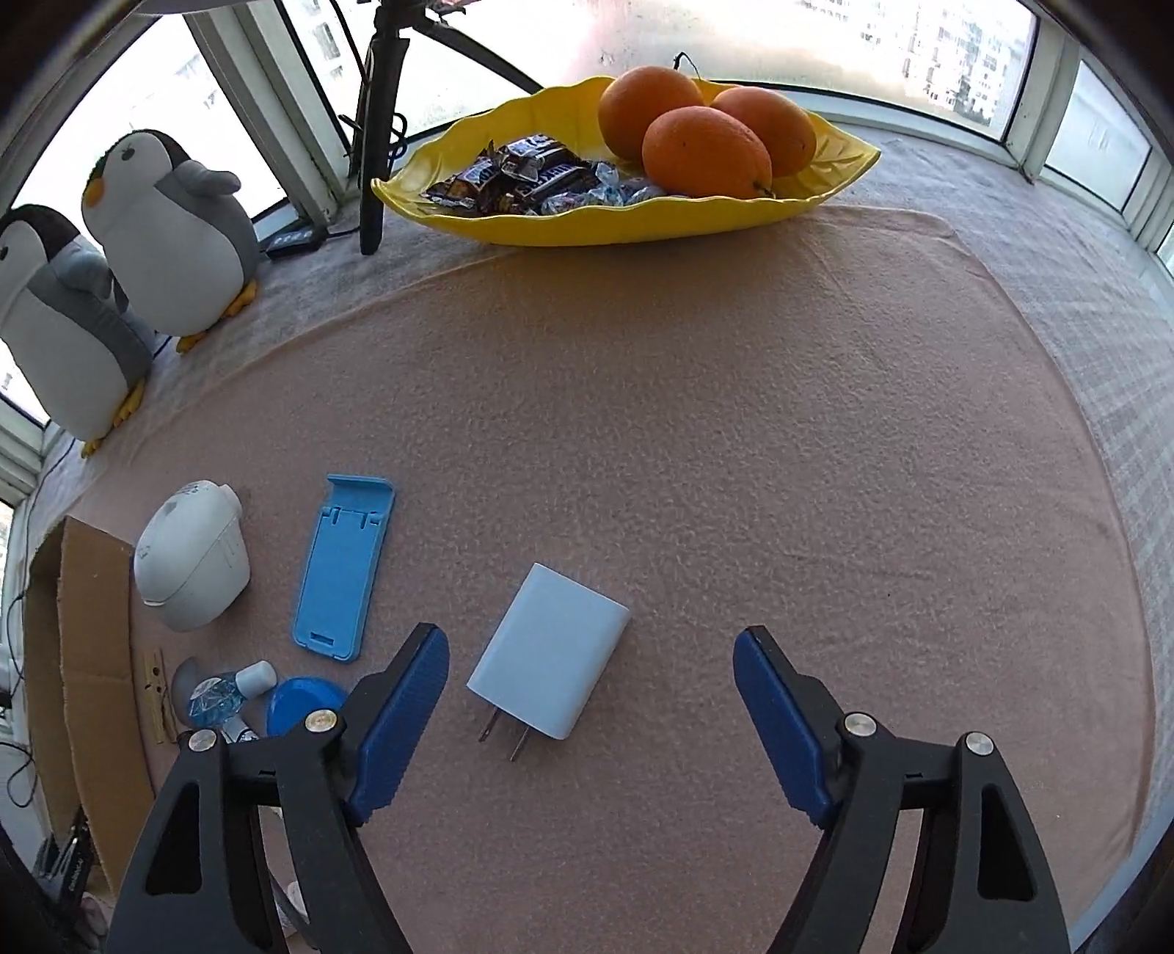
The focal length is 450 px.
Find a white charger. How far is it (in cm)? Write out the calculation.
Location: (544, 660)
Edge pixels: (490, 641), (588, 695)
Apparent size = √((588 − 490)² + (695 − 641)²) = 112 px
Physical size ≈ 3.4 cm
Distance from the camera = focal length × physical size / apparent size = 450 × 3.4 / 112 = 13.7 cm
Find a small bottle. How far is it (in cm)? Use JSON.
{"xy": [230, 690], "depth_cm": 14.2}
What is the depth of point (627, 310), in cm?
20.2
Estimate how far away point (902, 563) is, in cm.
14.8
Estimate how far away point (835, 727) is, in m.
0.068
